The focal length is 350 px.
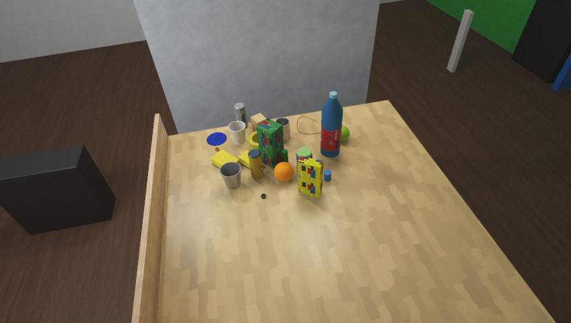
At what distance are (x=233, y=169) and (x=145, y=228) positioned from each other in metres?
0.432

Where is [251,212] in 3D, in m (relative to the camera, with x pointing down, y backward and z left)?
(0.199, -1.355, 0.133)

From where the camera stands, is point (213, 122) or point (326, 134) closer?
point (326, 134)

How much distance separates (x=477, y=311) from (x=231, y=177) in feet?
3.102

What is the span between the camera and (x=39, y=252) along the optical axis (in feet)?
6.909

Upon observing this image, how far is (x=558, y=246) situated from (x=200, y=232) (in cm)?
200.4

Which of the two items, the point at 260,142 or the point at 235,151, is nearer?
the point at 260,142

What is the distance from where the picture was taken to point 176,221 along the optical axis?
1342mm

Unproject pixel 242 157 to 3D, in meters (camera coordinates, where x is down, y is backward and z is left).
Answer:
(-0.019, -1.528, 0.189)

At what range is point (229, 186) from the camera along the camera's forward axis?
1.424 m

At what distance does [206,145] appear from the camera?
1659mm

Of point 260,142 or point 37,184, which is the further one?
point 37,184

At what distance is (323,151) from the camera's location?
1549 mm

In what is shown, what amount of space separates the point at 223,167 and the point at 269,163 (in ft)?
0.688

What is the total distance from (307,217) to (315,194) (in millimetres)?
108

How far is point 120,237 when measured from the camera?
2.156 m

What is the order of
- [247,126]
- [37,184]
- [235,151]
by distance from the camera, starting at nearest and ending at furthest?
[235,151] → [247,126] → [37,184]

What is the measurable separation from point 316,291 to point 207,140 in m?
0.907

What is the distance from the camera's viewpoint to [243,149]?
5.332ft

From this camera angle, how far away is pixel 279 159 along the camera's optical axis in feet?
4.996

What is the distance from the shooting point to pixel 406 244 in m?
1.220

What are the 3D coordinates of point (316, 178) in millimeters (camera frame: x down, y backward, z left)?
(65, -1318, -117)

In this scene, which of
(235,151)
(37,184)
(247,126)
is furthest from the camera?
(37,184)
